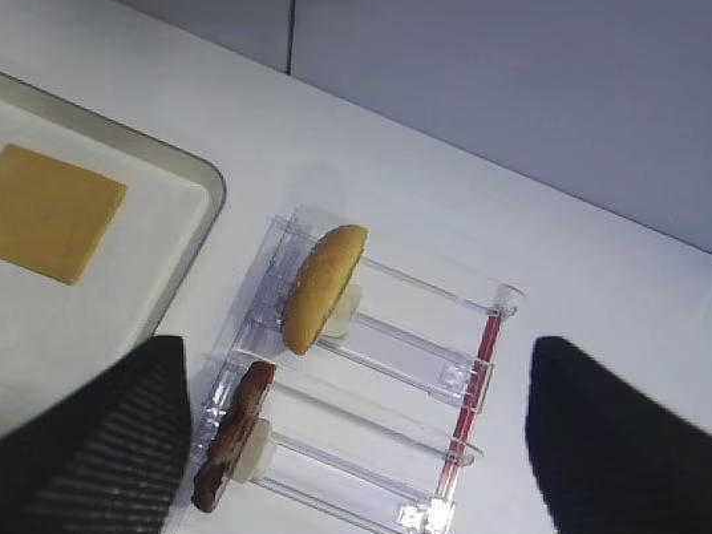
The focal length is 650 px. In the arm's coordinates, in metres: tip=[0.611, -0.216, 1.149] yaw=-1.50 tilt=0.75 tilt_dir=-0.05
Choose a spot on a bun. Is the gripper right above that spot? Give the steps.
Bun: at (323, 287)
Going straight down, the gripper lands at: (298, 451)
Offset right in the picture ≈ 0.007 m
Offset up in the picture ≈ 0.089 m
Picture right, in the arm's axes = (cos(yaw), sin(yaw)) = (cos(-1.50), sin(-1.50)) = (0.071, -0.997)
Picture up, in the arm's axes = (-sin(yaw), cos(yaw)) = (0.997, 0.071)
Move = offset right × picture right + offset up × picture up = 0.007 × (0.071, -0.997) + 0.089 × (0.997, 0.071) = (0.089, -0.001) m
New position = tip + move = (0.611, -0.216) + (0.089, -0.001) = (0.700, -0.217) m
Length of the move = √(0.089² + (-0.001)²) = 0.089 m
Lined up (within 0.02 m)? 0.089 ≥ 0.02, so no
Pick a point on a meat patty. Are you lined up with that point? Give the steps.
Meat patty: at (234, 435)
Going straight down, the gripper lands at: (298, 451)
Offset right in the picture ≈ -0.039 m
Offset up in the picture ≈ 0.004 m
Picture right, in the arm's axes = (cos(yaw), sin(yaw)) = (cos(-1.50), sin(-1.50)) = (0.071, -0.997)
Picture up, in the arm's axes = (-sin(yaw), cos(yaw)) = (0.997, 0.071)
Move = offset right × picture right + offset up × picture up = -0.039 × (0.071, -0.997) + 0.004 × (0.997, 0.071) = (0.001, 0.039) m
New position = tip + move = (0.611, -0.216) + (0.001, 0.039) = (0.612, -0.177) m
Length of the move = √(0.001² + 0.039²) = 0.039 m
Lined up (within 0.02 m)? 0.039 ≥ 0.02, so no
